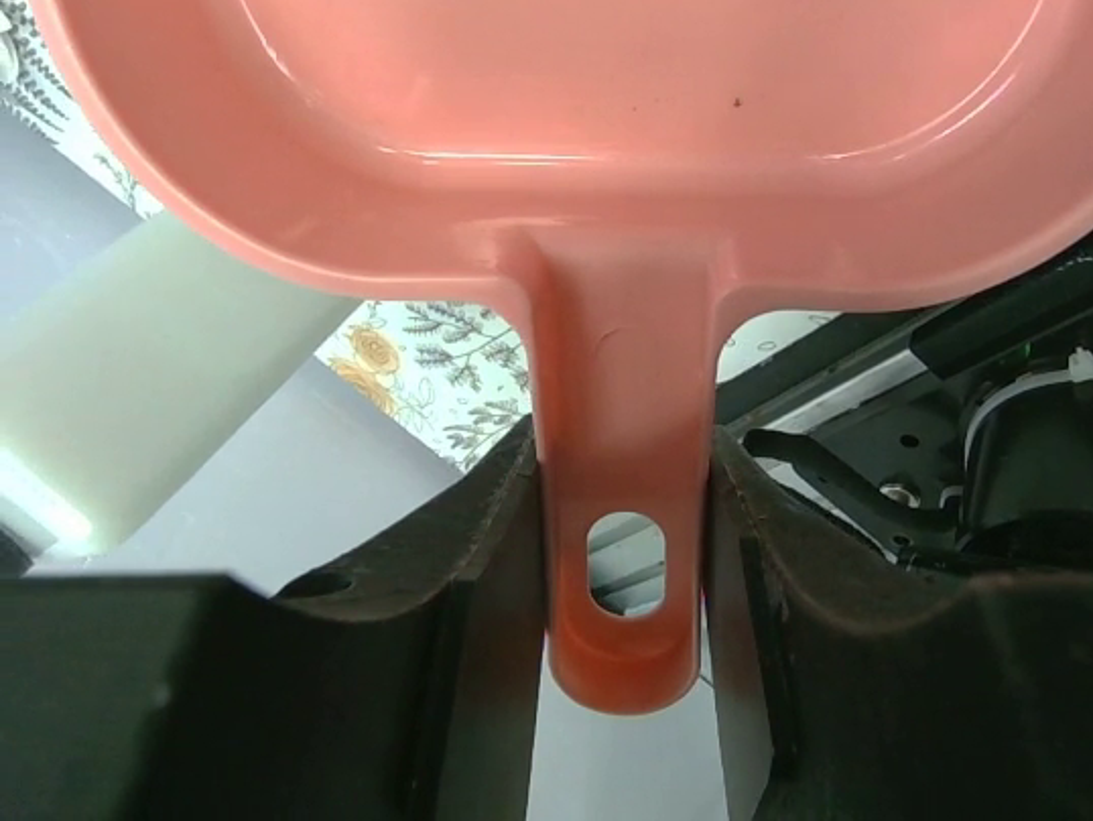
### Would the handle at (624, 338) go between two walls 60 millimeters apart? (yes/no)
Yes.

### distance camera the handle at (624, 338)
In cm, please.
11.3 centimeters.

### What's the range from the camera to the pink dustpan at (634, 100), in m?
0.120 meters.

